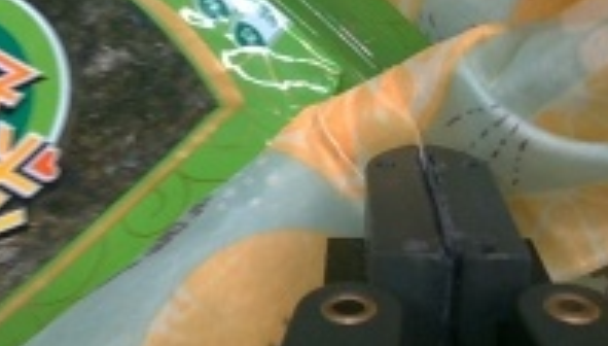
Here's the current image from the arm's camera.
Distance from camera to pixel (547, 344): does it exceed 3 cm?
Yes
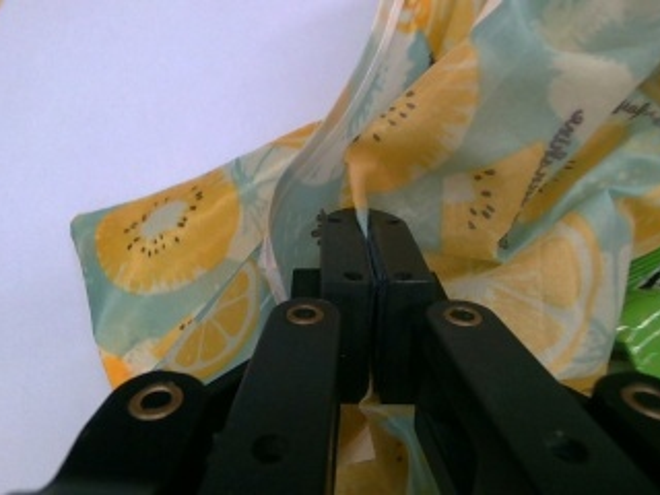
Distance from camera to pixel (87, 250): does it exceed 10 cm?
Yes
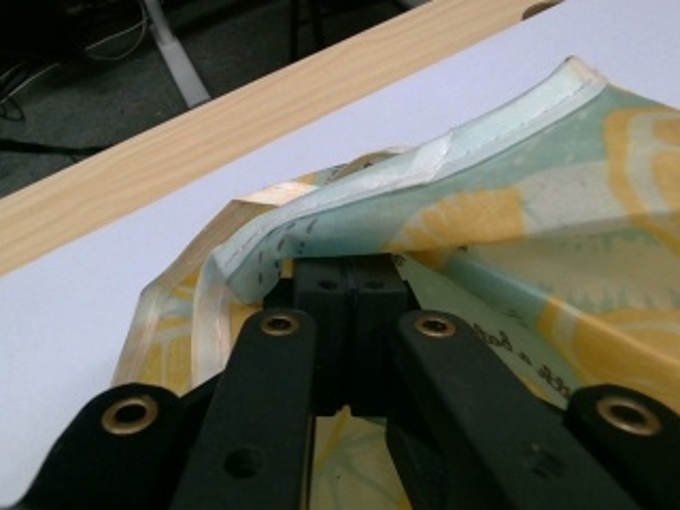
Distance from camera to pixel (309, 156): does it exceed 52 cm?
No
